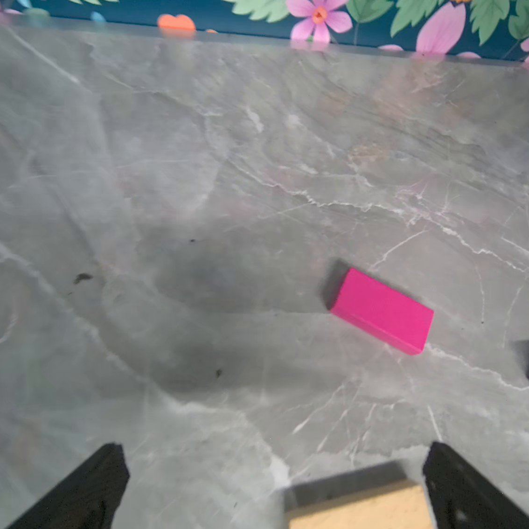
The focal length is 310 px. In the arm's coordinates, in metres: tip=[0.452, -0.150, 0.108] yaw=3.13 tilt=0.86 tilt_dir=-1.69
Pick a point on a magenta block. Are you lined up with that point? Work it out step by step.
Magenta block: pixel (371, 306)
Spot straight below the gripper: (262, 439)
Offset right in the image ≈ 0.066 m
Offset up in the image ≈ 0.073 m
Image right, in the arm's axes = (cos(yaw), sin(yaw)) = (cos(3.13), sin(3.13)) = (-1.000, 0.012)
Image up, in the arm's axes = (-sin(yaw), cos(yaw)) = (-0.012, -1.000)
Move = offset right · image right + offset up · image up = 0.066 · (-1.000, 0.012) + 0.073 · (-0.012, -1.000) = (-0.067, -0.072) m
Goal = tip + move = (0.452, -0.150) + (-0.067, -0.072) = (0.385, -0.222) m
Distance to move = √((-0.067)² + (-0.072)²) = 0.098 m
Lined up (within 0.02 m)? 0.098 ≥ 0.02, so no
